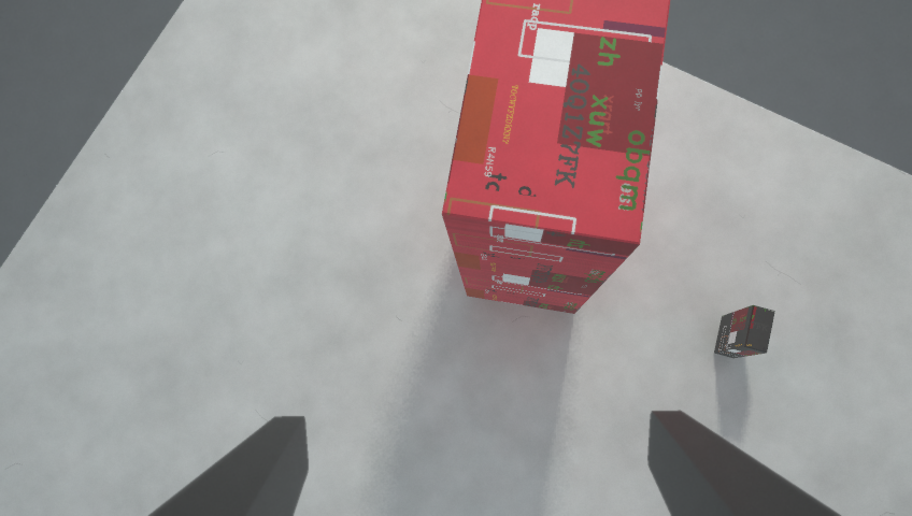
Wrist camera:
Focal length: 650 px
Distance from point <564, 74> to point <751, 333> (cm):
25.5
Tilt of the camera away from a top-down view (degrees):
12
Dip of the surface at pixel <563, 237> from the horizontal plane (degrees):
89
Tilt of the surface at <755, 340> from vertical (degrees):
90
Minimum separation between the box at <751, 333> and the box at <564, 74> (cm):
11.3
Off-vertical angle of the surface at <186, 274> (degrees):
90
